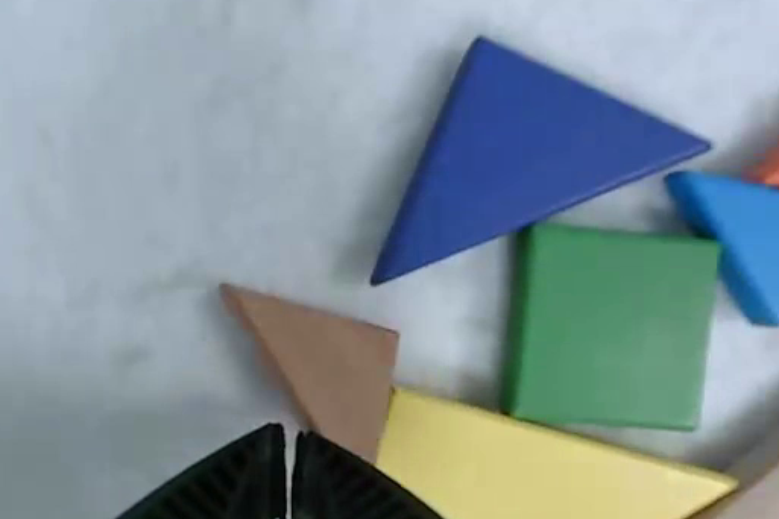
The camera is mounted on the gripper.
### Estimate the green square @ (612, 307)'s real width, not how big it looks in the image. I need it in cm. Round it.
About 4cm.

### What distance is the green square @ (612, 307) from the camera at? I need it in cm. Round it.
About 14cm.

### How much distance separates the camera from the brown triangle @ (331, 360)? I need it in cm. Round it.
About 14cm.

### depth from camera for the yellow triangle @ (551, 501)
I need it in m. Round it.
About 0.15m.

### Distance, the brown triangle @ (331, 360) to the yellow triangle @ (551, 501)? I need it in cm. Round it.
About 6cm.

